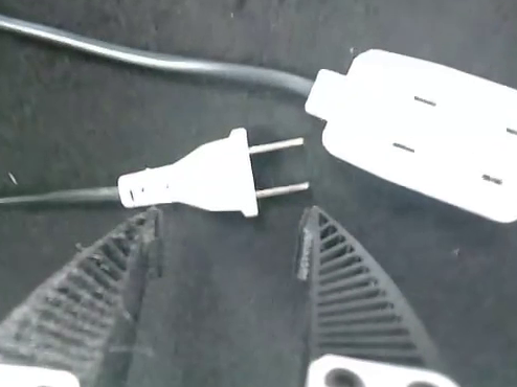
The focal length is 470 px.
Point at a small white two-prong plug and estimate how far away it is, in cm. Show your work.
Position in the image: (210, 179)
Endpoints: (211, 211), (216, 141)
Size in pixels = √((216 - 211)² + (211 - 141)²) = 70 px
True size ≈ 2.0 cm
Depth = focal length · true size / size in pixels = 470 · 2.0 / 70 = 13.4 cm
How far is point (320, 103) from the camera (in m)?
0.13
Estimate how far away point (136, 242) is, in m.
0.12
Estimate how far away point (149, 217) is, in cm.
12.4
